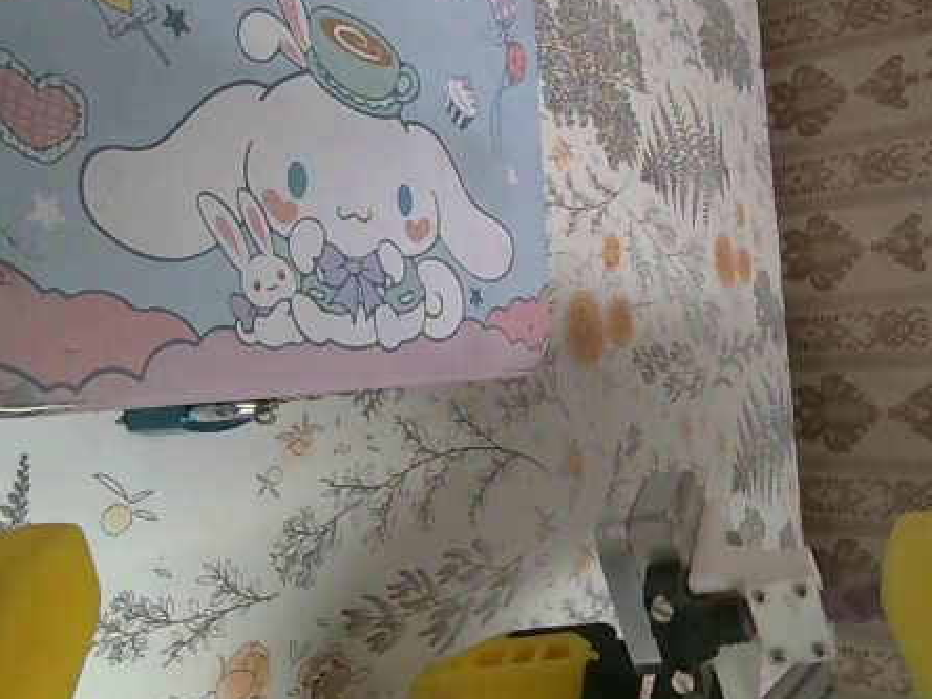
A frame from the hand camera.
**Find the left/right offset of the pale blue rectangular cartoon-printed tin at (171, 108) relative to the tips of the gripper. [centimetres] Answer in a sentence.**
The TCP must translate sideways to align with the pale blue rectangular cartoon-printed tin, by 6.0 centimeters to the left.

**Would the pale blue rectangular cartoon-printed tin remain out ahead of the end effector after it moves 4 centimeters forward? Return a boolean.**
true

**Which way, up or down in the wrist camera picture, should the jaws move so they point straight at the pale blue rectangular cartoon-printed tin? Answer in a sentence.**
To aim directly at the pale blue rectangular cartoon-printed tin, the end effector must shift, in its own camera frame, up.

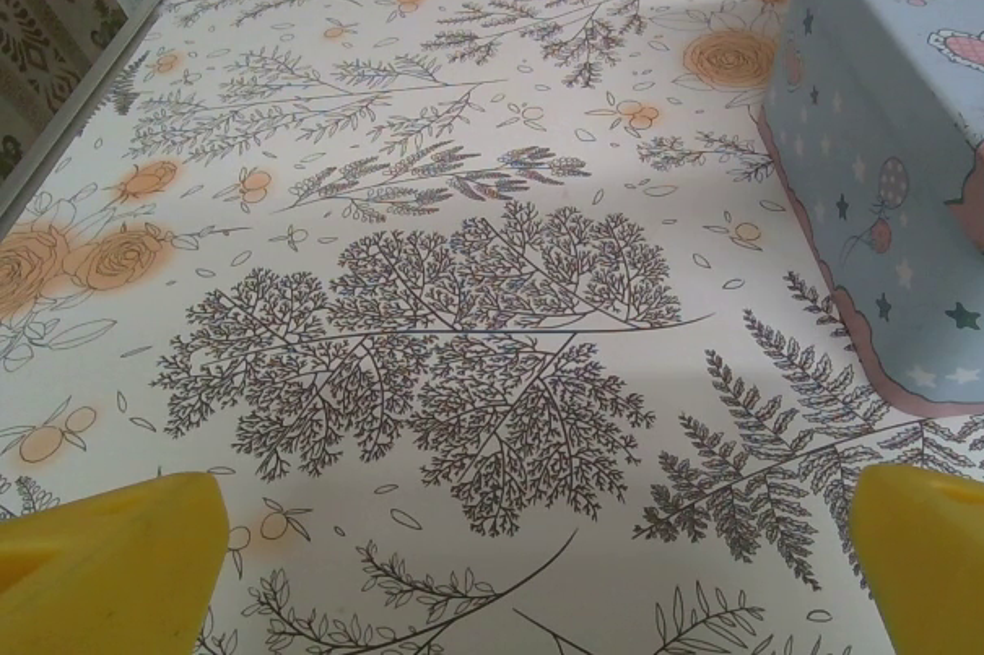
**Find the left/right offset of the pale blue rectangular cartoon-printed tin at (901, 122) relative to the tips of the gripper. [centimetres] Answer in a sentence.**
The TCP must translate sideways to align with the pale blue rectangular cartoon-printed tin, by 7.9 centimeters to the right.

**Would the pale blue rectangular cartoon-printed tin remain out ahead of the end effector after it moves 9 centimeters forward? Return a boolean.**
false

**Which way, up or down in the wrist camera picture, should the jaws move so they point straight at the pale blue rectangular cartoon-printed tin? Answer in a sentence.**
To aim directly at the pale blue rectangular cartoon-printed tin, the end effector must shift, in its own camera frame, up.

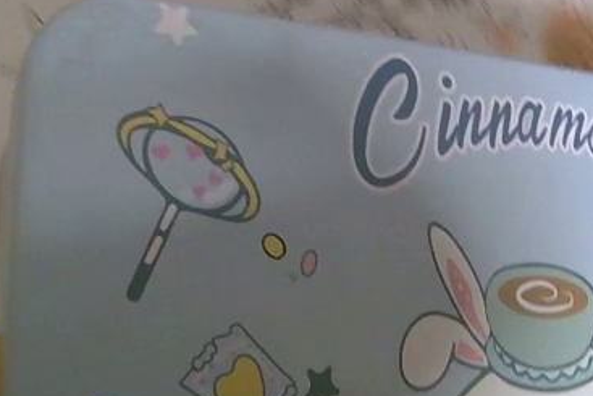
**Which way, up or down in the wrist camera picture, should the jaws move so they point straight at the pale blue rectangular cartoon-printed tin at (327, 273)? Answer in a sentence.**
To aim directly at the pale blue rectangular cartoon-printed tin, the end effector must shift, in its own camera frame, up.

